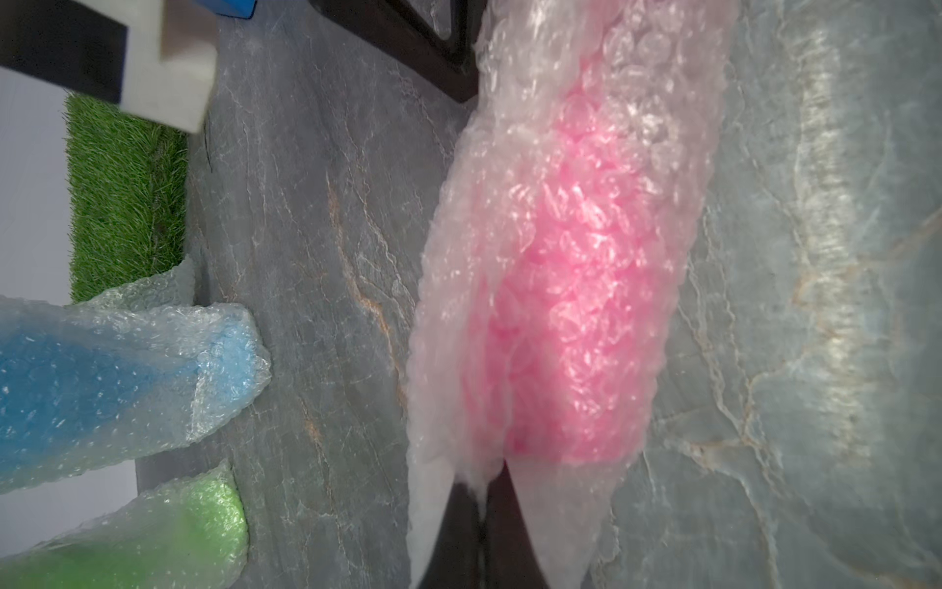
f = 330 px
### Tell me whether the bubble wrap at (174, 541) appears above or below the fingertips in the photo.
below

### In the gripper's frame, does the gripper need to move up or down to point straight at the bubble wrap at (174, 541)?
down

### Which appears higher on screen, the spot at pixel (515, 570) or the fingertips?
the fingertips

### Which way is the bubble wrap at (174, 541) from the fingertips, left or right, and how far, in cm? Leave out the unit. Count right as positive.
-24.1

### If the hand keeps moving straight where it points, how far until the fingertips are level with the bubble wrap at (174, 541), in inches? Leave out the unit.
3.5

